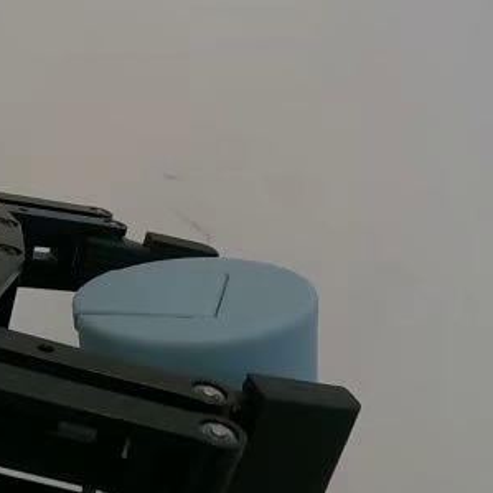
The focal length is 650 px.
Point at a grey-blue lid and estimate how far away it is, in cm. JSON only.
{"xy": [213, 319], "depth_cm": 10.6}
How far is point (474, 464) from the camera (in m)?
0.38
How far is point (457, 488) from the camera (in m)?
0.39
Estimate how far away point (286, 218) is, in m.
0.43
